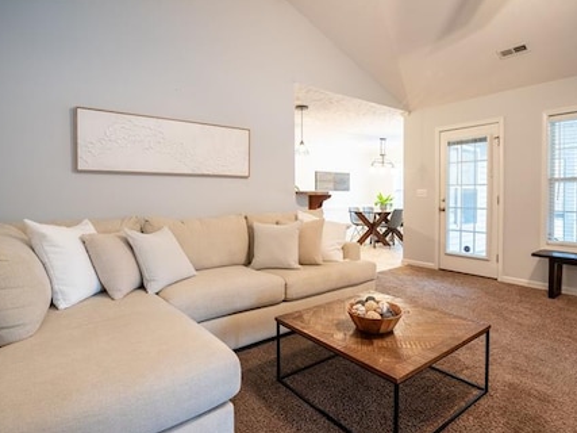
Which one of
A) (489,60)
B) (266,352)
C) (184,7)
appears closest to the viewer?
(266,352)

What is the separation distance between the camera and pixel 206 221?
2.89 m

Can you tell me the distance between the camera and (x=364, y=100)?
15.0ft

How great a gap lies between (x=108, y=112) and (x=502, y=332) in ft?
11.2

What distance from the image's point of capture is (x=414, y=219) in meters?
5.10

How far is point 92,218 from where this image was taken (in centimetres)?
272

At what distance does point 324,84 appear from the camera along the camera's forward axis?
4099 mm

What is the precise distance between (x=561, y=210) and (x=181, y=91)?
13.3 feet

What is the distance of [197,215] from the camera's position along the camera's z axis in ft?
10.6

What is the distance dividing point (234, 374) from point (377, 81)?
4335mm

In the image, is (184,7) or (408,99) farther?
(408,99)

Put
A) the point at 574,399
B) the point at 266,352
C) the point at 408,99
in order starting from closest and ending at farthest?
the point at 574,399, the point at 266,352, the point at 408,99

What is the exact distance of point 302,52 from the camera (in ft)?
12.8

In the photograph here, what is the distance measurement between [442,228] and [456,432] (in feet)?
12.0

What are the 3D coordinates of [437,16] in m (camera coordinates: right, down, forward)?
(1.43, -1.89, 3.45)

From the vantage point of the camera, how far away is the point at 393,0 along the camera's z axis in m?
3.46

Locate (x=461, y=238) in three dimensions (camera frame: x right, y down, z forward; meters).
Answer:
(2.31, 0.31, 4.59)

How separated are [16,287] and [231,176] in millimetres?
2133

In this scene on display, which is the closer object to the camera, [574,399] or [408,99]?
[574,399]

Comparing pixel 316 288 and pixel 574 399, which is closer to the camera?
pixel 574 399

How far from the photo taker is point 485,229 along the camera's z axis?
170 inches

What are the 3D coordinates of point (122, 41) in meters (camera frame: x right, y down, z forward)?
(-1.26, -1.32, 2.85)

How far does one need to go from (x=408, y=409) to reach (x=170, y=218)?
227cm
